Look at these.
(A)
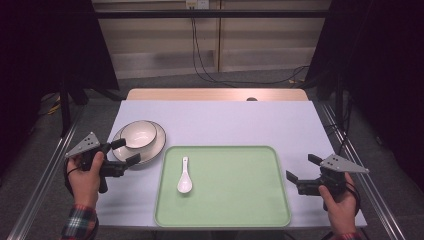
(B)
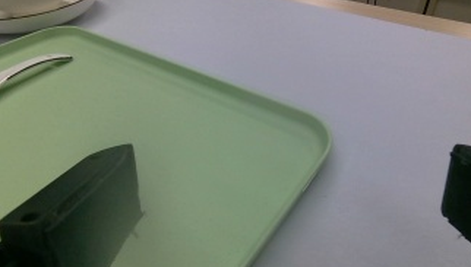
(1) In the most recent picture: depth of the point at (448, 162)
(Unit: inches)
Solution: 8.3
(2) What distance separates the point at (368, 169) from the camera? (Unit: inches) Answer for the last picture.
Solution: 8.3
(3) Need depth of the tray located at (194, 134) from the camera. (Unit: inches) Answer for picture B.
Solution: 9.8
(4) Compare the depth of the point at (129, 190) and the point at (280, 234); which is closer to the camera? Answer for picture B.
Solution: point at (129, 190)
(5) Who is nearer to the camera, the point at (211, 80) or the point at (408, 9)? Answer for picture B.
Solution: point at (211, 80)
